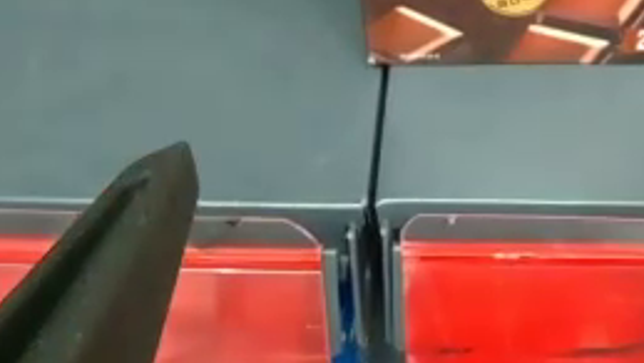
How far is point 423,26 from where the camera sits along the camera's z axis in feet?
0.693

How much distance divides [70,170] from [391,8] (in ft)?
0.298

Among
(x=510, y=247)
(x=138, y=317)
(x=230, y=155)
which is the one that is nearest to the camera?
(x=138, y=317)

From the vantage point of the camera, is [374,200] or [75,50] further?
[75,50]

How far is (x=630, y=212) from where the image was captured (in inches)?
7.10

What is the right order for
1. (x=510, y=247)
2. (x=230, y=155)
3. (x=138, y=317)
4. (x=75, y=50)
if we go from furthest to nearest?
(x=75, y=50) → (x=230, y=155) → (x=510, y=247) → (x=138, y=317)

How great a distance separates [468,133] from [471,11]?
1.23 inches

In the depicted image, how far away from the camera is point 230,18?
0.252 metres

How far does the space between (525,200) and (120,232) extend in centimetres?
10.8

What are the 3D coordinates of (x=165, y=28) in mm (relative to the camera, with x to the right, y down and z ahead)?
(-45, -45, 252)

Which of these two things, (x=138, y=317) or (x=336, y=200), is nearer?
(x=138, y=317)

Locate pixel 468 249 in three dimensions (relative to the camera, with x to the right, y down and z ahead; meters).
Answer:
(0.034, 0.016, 0.183)

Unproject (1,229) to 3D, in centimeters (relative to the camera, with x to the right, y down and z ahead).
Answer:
(-7.7, 1.2, 21.4)

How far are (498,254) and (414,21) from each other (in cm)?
6.7

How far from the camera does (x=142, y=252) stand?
10.5cm

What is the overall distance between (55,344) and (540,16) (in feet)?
0.498

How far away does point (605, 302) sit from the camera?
181 millimetres

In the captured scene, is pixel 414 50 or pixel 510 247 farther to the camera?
pixel 414 50

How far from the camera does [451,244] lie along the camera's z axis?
18.5 cm

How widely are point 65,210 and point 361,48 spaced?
0.089 metres

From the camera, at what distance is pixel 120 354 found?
0.322 ft

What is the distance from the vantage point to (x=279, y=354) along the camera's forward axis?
210 mm

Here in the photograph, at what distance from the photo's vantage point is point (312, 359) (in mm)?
208
